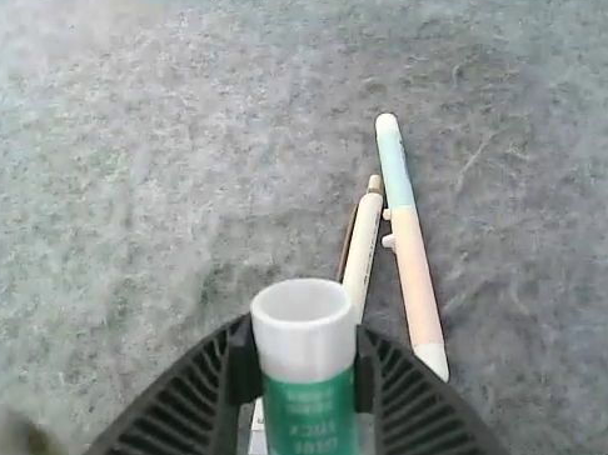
Would the glue stick at (305, 395) be more than 90 mm from the camera in this shot? Reply YES or NO.
YES.
What's the z-distance of the pastel pen at (407, 245) from the camera? Tell me briefly.
Maybe 228 mm.
what is distance between pixel (174, 45) and the glue stick at (305, 395)
Tell me briefly.
About 306 mm, straight-line.
Depth estimate for the cream pen at (363, 245), please. Tell me briefly.
Roughly 233 mm.
